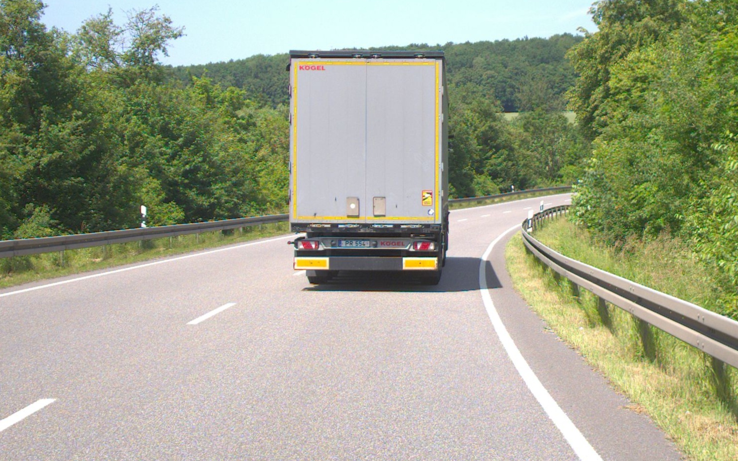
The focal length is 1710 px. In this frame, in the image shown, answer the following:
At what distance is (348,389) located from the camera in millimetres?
13856

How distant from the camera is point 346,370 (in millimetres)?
15296

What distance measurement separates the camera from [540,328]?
20.5 meters

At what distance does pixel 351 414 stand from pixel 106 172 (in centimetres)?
3710

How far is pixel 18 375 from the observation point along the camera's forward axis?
48.3ft

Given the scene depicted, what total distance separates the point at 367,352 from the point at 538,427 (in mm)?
5629

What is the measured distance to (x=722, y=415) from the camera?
11713 millimetres

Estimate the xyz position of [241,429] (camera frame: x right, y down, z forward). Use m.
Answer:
(-0.85, 1.32, 11.41)

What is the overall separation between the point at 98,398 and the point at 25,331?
6.51m

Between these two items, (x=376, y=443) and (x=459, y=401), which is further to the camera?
(x=459, y=401)

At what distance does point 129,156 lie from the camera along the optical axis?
1921 inches

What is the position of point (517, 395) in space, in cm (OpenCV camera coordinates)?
(118, 130, 1350)

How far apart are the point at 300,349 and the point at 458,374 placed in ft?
9.32

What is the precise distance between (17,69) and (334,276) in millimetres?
15804

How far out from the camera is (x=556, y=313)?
22.5 metres

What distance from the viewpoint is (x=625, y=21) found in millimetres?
71345

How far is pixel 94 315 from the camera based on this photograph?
22.3 metres

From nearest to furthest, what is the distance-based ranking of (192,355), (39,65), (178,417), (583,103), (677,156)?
(178,417) → (192,355) → (677,156) → (39,65) → (583,103)

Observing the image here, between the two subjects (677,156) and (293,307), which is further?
(677,156)

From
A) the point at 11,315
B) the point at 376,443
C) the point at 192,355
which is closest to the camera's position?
the point at 376,443

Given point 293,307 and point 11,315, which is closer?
point 11,315

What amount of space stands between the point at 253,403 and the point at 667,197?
84.7ft

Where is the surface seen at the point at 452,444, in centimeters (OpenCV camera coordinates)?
(53, 136, 1090)
